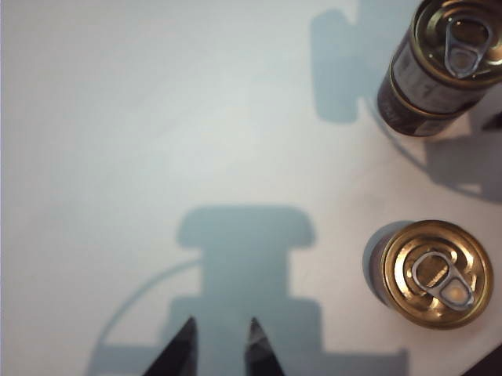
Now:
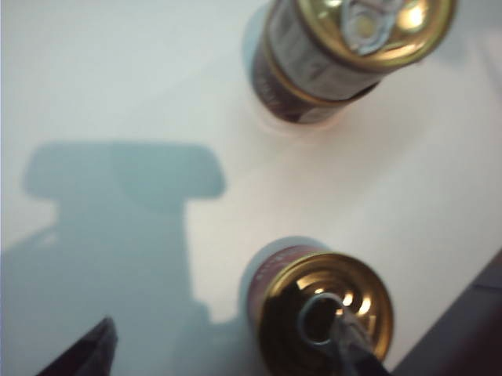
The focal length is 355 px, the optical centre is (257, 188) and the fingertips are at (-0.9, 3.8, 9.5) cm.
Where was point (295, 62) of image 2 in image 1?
[411, 86]
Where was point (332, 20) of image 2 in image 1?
[436, 59]
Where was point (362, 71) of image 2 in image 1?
[461, 89]
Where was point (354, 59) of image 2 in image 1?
[454, 81]
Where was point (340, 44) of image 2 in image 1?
[443, 72]
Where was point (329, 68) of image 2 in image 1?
[437, 88]
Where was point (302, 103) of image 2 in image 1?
[417, 116]
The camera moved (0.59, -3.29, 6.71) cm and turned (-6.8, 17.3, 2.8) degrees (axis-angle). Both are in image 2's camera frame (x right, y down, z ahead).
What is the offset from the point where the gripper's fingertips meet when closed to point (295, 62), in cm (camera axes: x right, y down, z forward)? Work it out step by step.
In image 1: (411, 86)
Lens distortion: small
Corrected for the turn = (411, 86) rotated by (6.8, -17.3, -2.8) degrees = (293, 44)
Disparity in y = 44 - 62 = -18 px
Pixels from centre = 44 - 188 = -144 px
Depth = (focal length * move down - pixels from centre * move ahead) / disparity = (355 * (-3.29) - (-144) * 6.71) / (-18) = (-1167.95 - (-966.24)) / (-18) = -201.71 / (-18) = 11.2 cm
Right of the camera = (x - centre x) * depth / focal length = (295 - 257) * 11.2 / 355 = 1.2 cm
Down from the camera = (y - centre y) * depth / focal length = (62 - 188) * 11.2 / 355 = -4.0 cm
Offset = (right, down, depth) - fingertips = (1.2, -4.0, 11.2) - (-0.9, 3.8, 9.5) = (2.1, -7.8, 1.7) cm
Between the fingers? no
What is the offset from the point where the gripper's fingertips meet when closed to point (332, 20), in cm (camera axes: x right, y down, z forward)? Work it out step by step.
In image 1: (436, 59)
Lens distortion: small
Corrected for the turn = (436, 59) rotated by (6.8, -17.3, -2.8) degrees = (315, 18)
Disparity in x = 315 - 332 = -17 px
Pixels from centre = 315 - 257 = 58 px
Depth = (focal length * move right - pixels from centre * move ahead) / disparity = (355 * 0.59 - 58 * 6.71) / (-17) = (209.45 - 389.18) / (-17) = -179.73 / (-17) = 10.6 cm
Right of the camera = (x - centre x) * depth / focal length = (332 - 257) * 10.6 / 355 = 2.2 cm
Down from the camera = (y - centre y) * depth / focal length = (20 - 188) * 10.6 / 355 = -5.0 cm
Offset = (right, down, depth) - fingertips = (2.2, -5.0, 10.6) - (-0.9, 3.8, 9.5) = (3.1, -8.8, 1.1) cm
Between the fingers? no
